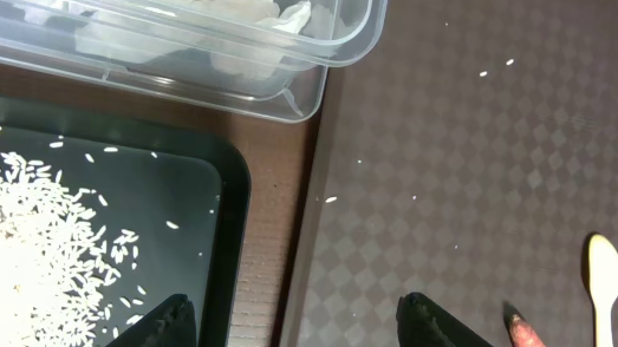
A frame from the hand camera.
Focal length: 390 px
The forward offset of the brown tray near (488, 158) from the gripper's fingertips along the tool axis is 181 mm.
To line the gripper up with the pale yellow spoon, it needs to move 241 mm to the right.
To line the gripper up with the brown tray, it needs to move 139 mm to the right.
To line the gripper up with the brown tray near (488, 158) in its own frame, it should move 139 mm to the right and 36 mm down.
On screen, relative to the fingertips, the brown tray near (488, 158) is higher.
